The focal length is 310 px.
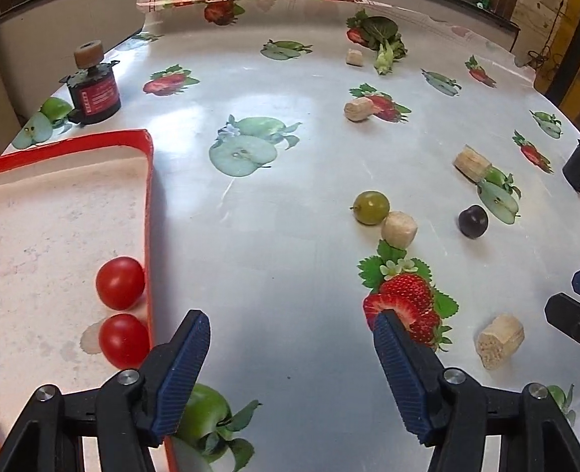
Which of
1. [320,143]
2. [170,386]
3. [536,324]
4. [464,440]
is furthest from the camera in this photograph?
[320,143]

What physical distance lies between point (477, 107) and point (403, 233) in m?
0.355

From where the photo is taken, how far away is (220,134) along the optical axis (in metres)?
0.283

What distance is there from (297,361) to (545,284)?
0.804 feet

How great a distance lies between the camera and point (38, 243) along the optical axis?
7.25 inches

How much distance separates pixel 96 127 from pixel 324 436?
1.189ft

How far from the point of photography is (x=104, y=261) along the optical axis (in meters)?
0.189

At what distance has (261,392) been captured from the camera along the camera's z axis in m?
0.158

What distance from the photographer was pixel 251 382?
16.1cm

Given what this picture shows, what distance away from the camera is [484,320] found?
19.4 centimetres

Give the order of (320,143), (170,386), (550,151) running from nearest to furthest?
(170,386) < (320,143) < (550,151)

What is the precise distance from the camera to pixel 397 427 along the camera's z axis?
0.150 meters

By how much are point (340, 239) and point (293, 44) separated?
0.388 metres

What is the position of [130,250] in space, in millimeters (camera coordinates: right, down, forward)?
(-113, 10, 197)

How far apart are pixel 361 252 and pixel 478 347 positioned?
4.42 inches

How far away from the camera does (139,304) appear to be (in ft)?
0.571

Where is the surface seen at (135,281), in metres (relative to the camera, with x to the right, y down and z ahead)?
(-0.090, 0.027, 0.162)

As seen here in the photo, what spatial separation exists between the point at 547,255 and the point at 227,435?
1.078 ft

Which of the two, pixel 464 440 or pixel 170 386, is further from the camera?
pixel 170 386

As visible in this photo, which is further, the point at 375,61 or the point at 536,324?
the point at 375,61

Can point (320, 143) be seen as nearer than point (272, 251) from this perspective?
No

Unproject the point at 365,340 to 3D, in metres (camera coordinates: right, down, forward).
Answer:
(0.047, 0.065, 0.182)

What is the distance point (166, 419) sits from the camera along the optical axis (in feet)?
0.221
